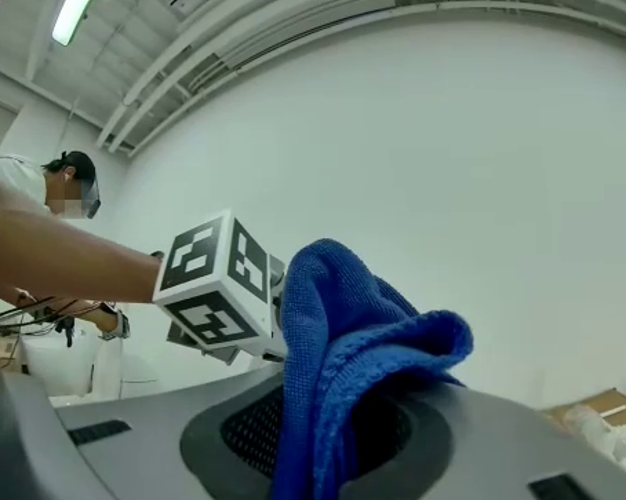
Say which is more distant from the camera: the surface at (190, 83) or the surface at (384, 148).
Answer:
The surface at (190, 83)
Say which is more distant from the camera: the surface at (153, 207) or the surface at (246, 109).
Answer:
The surface at (153, 207)
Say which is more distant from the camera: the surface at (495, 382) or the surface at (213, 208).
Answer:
The surface at (213, 208)
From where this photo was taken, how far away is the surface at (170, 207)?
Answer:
1.30 m
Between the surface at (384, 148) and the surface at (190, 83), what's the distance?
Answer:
1.95 m
